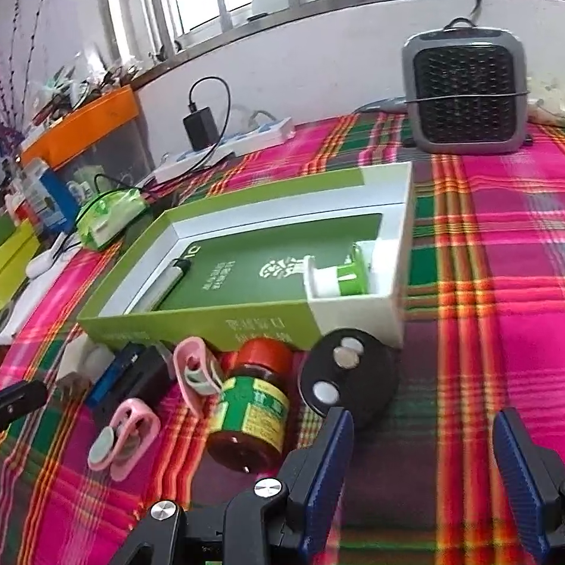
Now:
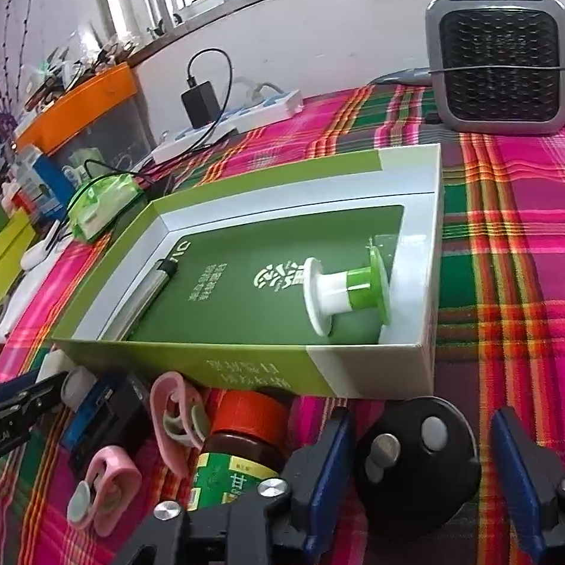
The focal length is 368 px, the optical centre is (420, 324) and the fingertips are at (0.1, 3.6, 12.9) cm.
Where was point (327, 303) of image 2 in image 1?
[322, 289]
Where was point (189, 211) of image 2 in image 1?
[197, 220]
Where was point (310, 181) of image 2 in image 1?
[302, 195]
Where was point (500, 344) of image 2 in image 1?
[456, 308]
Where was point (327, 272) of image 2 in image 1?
[320, 267]
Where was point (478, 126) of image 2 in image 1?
[447, 148]
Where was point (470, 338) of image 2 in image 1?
[432, 304]
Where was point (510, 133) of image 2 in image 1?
[474, 152]
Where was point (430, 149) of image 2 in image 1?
[402, 166]
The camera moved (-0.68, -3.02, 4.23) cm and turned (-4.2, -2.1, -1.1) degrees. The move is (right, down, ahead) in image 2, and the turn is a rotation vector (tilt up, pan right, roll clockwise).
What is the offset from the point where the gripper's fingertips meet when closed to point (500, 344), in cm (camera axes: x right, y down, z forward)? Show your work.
Match in image 1: (456, 308)
Lens distortion: small
With the camera's turn undone = (456, 308) rotated by (4.2, 2.1, 1.1) degrees = (470, 282)
Parallax in y = 282 - 344 = -62 px
Pixels from centre = 282 - 324 = -42 px
Depth = (focal length · move down - pixels from centre · move ahead) / parallax = (368 · (-3.02) - (-42) · 4.23) / (-62) = (-1111.36 - (-177.66)) / (-62) = -933.7 / (-62) = 15.1 cm
Right of the camera = (x - centre x) · depth / focal length = (500 - 420) · 15.1 / 368 = 3.3 cm
Down from the camera = (y - centre y) · depth / focal length = (344 - 324) · 15.1 / 368 = 0.8 cm
From the fingertips = (right, down, depth) - fingertips = (3.3, 0.8, 15.1) - (0.1, 3.6, 12.9) = (3.2, -2.8, 2.2) cm
Between the fingers? no
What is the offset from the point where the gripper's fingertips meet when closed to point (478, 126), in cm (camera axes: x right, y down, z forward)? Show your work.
Match in image 1: (447, 148)
Lens distortion: too large to triangulate
Depth by eye ≈ 27.5 cm
Right of the camera ≈ 4.9 cm
Down from the camera ≈ -16.7 cm
From the fingertips = (right, down, depth) - fingertips = (4.9, -16.7, 27.5) - (0.1, 3.6, 12.9) = (4.8, -20.3, 14.6) cm
Between the fingers? no
